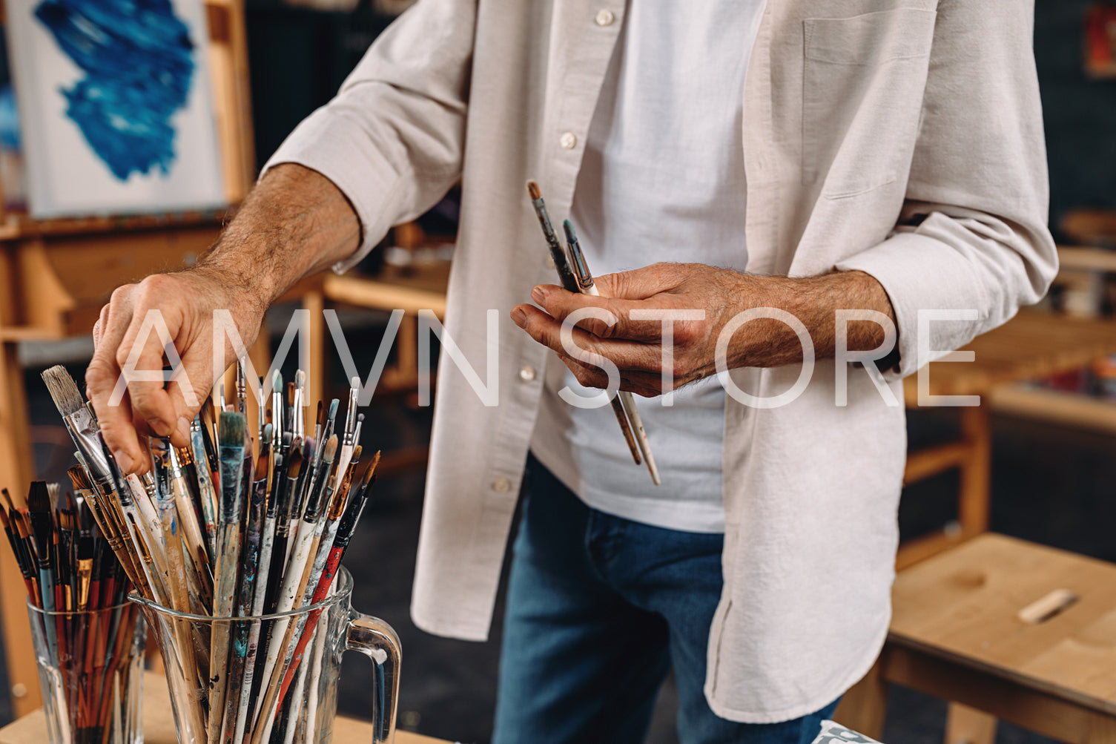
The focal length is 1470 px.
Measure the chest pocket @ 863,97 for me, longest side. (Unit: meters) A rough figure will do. 0.13 m
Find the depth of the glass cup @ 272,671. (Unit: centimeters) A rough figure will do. 82 cm
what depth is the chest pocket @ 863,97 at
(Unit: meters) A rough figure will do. 1.00 m
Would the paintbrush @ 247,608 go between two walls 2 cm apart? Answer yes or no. Yes
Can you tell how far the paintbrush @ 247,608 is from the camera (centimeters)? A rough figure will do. 82 cm
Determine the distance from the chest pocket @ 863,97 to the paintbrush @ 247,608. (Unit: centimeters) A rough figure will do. 52 cm
